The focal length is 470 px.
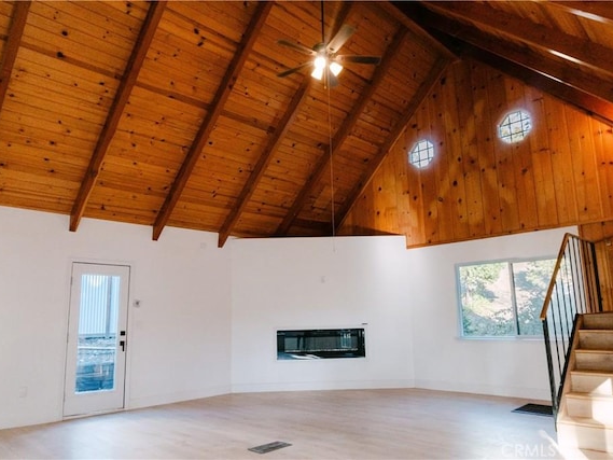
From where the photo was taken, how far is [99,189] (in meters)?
6.49

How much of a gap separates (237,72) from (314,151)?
224 centimetres

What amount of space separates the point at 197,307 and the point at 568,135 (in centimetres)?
616

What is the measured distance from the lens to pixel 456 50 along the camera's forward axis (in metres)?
7.71

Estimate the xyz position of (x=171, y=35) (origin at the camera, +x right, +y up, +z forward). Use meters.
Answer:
(-1.59, 2.31, 5.58)

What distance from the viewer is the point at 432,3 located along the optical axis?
19.5 ft

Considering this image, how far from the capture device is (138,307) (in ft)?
23.0

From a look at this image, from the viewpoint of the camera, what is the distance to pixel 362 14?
6506 millimetres

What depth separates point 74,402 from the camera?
6200mm

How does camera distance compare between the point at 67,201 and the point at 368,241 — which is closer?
the point at 67,201

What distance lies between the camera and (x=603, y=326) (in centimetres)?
517

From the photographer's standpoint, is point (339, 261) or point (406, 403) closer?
point (406, 403)

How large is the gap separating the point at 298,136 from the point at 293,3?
2061 millimetres

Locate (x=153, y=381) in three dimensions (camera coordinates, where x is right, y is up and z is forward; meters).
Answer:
(-2.28, -2.26, 7.03)

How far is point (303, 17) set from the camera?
624 centimetres

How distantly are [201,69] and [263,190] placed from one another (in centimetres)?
243

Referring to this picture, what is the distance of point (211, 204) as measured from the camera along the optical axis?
303 inches

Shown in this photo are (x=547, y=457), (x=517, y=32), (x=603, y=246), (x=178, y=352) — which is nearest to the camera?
(x=547, y=457)

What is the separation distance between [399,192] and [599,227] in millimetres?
3207

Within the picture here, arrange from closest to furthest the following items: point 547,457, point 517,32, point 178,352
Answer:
1. point 547,457
2. point 517,32
3. point 178,352

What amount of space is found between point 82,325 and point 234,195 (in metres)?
2.96

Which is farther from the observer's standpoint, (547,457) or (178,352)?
(178,352)

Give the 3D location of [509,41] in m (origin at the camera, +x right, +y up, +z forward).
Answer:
(2.70, 2.51, 6.23)
